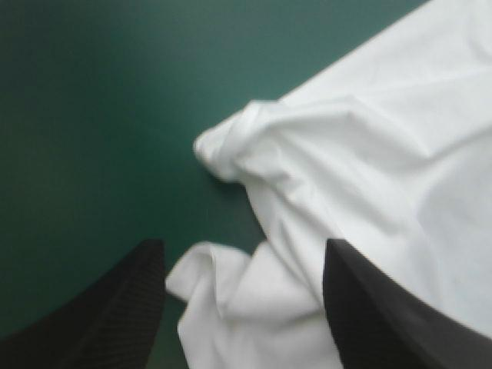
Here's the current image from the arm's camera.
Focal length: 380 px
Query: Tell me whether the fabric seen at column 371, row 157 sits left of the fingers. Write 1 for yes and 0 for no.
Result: 0
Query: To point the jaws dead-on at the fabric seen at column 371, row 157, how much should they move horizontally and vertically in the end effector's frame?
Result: right by 9.3 cm and down by 2.0 cm
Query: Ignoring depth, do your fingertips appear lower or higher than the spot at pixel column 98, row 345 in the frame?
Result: higher
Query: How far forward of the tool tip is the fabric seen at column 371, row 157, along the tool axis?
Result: 15.9 cm
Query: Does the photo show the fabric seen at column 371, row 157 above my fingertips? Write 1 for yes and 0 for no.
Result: 1
